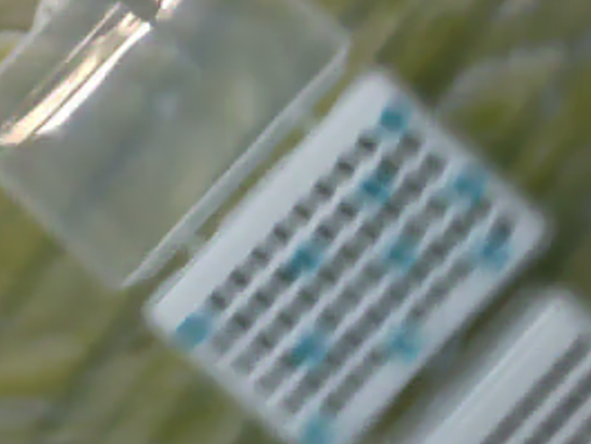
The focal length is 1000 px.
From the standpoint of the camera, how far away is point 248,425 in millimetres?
392

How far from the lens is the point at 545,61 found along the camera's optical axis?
38.3 cm

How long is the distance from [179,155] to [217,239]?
62 mm

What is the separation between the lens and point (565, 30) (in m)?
0.38

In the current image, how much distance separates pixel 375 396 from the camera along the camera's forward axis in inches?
13.19

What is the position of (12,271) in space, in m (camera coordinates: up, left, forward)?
(-0.019, 0.110, 0.389)

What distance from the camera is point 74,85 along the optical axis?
38.4 cm

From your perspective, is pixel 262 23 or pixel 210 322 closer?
pixel 210 322

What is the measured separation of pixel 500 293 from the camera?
1.247ft

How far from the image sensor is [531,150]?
1.264ft

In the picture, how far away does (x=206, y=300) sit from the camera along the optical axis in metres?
0.33

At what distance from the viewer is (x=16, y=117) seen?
0.39 meters

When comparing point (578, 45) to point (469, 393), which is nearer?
point (469, 393)

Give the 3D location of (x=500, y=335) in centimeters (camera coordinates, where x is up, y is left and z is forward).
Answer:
(-4.1, -7.4, 36.0)

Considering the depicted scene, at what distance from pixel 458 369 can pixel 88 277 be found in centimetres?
14.5

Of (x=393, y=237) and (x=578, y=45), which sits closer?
(x=393, y=237)

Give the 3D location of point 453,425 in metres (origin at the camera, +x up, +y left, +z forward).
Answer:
(-0.069, -0.054, 0.339)

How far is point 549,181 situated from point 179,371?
6.32 inches

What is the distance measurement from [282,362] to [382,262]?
47 millimetres

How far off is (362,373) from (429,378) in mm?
42
